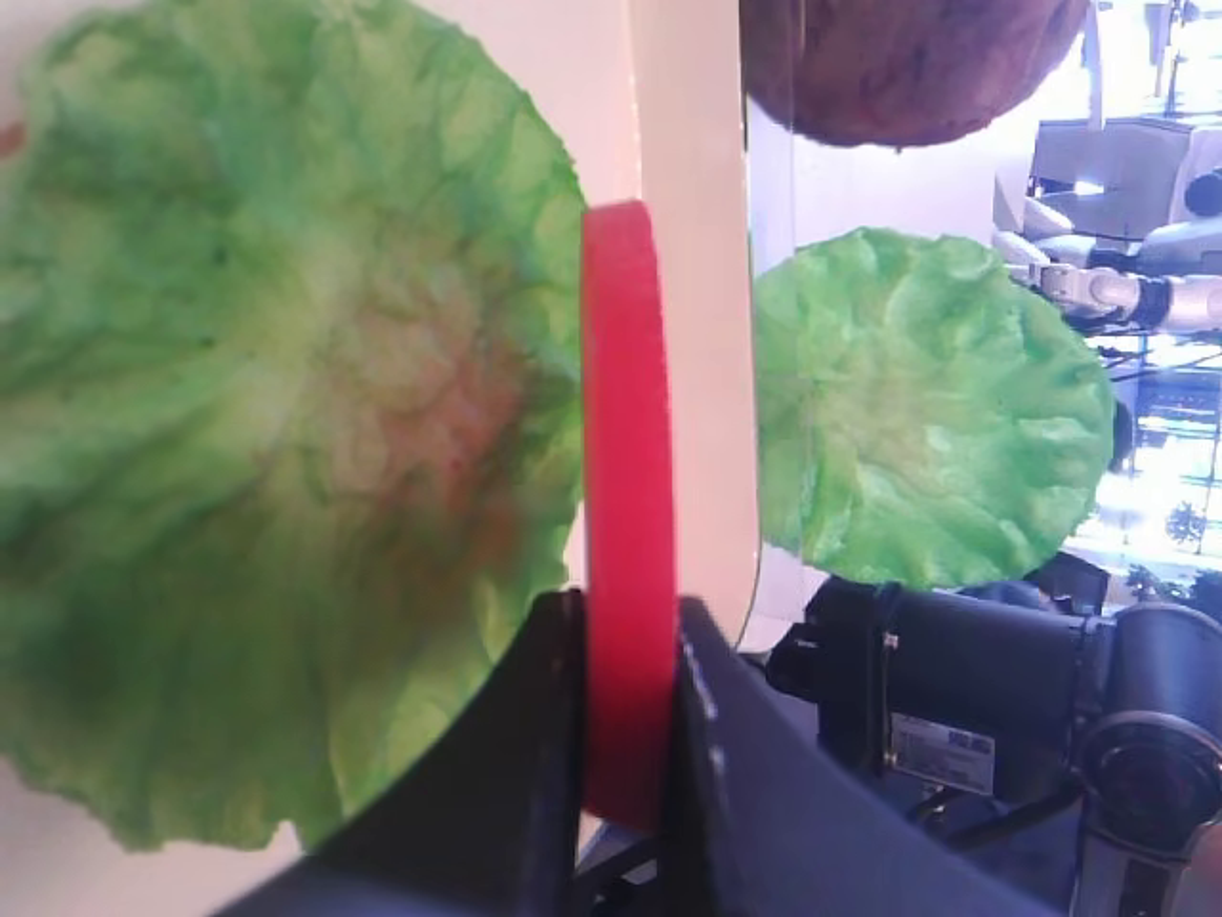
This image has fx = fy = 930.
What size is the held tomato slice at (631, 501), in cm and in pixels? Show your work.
Actual size ≈ 7.1 cm
Endpoints: (631, 201), (631, 828)
Size in the image = 828 - 201 = 627 px
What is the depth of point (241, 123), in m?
0.112
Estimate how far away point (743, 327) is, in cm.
23.7
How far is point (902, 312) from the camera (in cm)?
27.1
